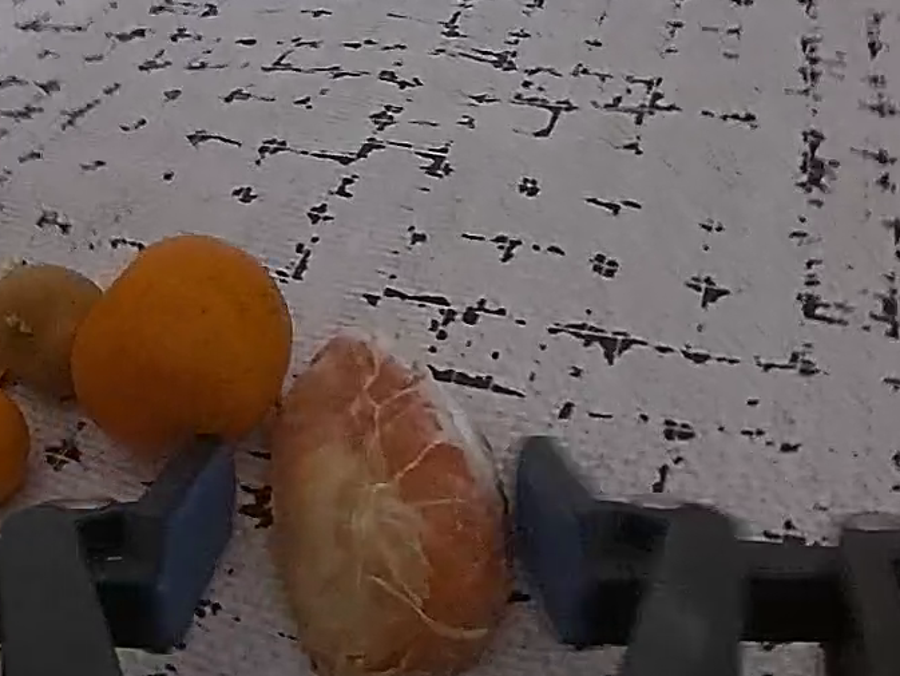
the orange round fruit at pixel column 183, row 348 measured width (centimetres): 3.9
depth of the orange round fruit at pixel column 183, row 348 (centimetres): 16.0
